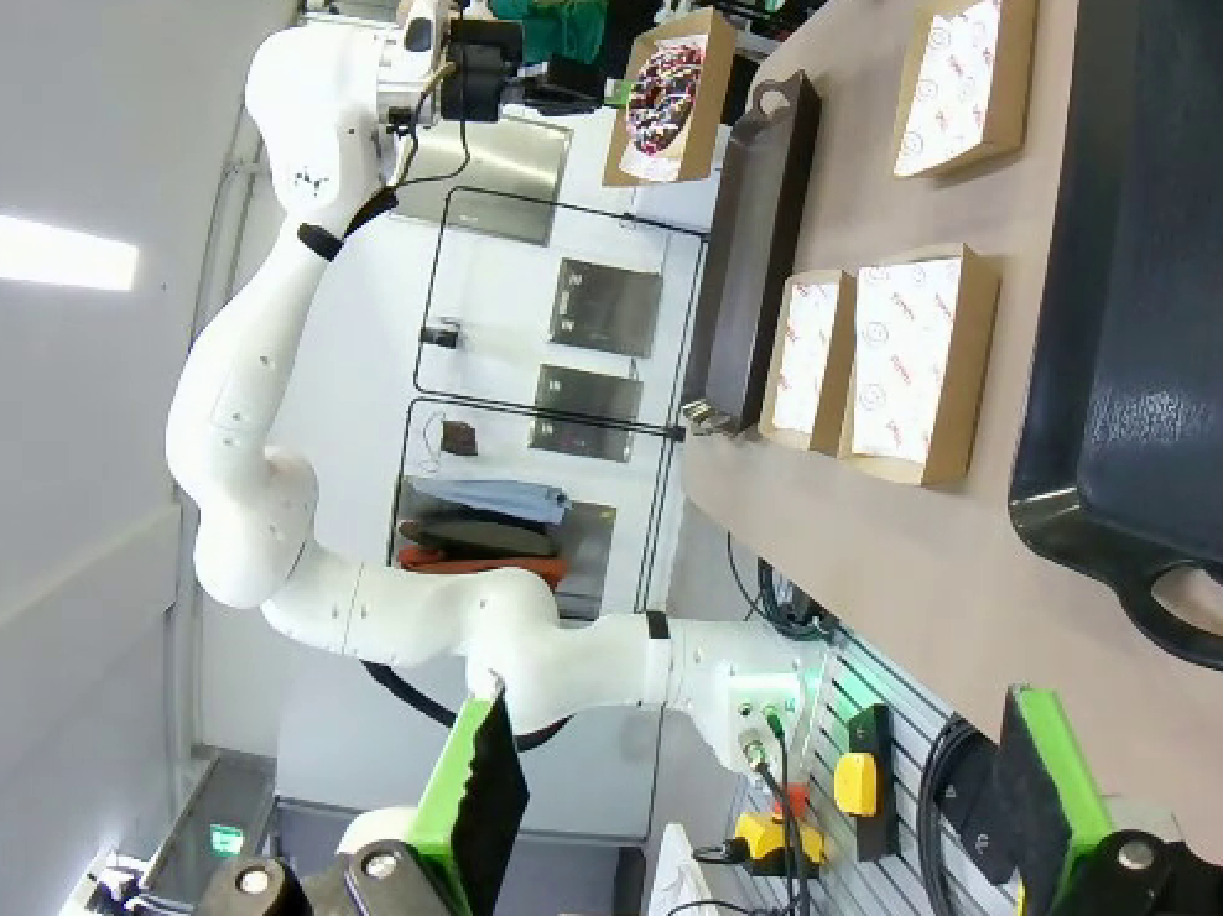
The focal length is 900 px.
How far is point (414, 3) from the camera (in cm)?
64.4
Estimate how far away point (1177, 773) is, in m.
0.310
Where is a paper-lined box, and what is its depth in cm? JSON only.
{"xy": [815, 342], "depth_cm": 73.3}
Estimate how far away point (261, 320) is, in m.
0.679
